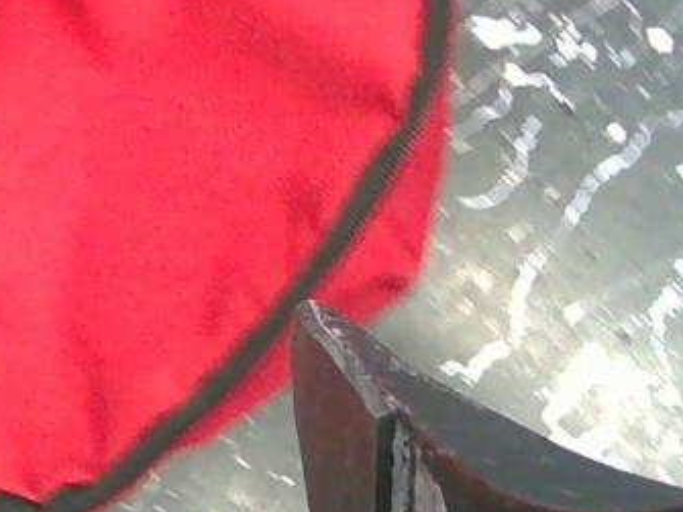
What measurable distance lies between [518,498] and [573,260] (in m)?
0.272

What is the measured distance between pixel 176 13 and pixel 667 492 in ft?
0.775

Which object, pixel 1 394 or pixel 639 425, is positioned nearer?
pixel 1 394

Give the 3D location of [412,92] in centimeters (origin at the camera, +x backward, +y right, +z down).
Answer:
(-25.2, 1.8, -4.5)

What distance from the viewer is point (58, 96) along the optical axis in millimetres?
295

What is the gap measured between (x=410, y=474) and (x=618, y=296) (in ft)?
0.834

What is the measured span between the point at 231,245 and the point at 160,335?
1.42 inches

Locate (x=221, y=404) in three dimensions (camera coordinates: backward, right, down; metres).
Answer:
(-0.263, -0.036, 0.044)

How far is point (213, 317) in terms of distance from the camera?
26.5 centimetres

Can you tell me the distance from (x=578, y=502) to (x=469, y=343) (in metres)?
0.267

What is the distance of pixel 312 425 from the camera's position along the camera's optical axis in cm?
14.3

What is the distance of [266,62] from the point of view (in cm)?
26.9

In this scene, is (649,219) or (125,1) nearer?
(125,1)

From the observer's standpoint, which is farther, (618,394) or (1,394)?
(618,394)

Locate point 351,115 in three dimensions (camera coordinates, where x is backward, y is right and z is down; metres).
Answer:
(-0.262, 0.002, -0.041)

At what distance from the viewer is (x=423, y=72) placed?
25.2cm

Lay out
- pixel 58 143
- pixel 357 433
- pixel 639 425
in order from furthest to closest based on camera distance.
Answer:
pixel 639 425 → pixel 58 143 → pixel 357 433

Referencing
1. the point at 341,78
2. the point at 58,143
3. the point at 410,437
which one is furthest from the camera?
the point at 58,143

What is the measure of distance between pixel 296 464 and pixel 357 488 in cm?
22.6

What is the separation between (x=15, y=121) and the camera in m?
0.296

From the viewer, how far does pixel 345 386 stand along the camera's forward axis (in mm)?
119

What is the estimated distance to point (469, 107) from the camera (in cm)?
34.1

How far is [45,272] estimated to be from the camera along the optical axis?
0.289 m
